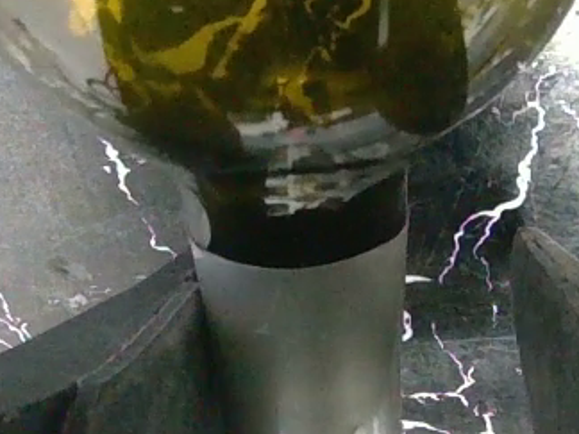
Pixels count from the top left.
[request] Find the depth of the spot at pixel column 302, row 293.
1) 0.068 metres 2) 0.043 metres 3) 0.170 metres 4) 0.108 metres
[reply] 4
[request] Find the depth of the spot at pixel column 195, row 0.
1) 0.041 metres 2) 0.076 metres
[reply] 2
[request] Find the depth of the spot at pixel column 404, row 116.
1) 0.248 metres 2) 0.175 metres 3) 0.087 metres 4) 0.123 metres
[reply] 3
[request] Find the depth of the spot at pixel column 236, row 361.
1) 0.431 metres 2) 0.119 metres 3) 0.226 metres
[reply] 2
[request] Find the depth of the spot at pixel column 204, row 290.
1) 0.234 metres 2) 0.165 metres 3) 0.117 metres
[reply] 3
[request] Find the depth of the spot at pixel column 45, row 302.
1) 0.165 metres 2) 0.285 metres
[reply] 1
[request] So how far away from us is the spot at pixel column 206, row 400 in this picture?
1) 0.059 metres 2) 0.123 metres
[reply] 2
